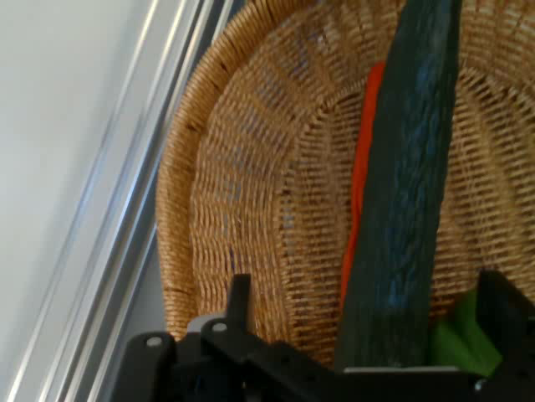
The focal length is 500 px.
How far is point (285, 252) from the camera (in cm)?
33.1
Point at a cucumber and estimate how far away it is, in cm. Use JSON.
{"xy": [409, 193], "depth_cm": 22.7}
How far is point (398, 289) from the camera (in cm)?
22.1
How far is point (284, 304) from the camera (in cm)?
32.2
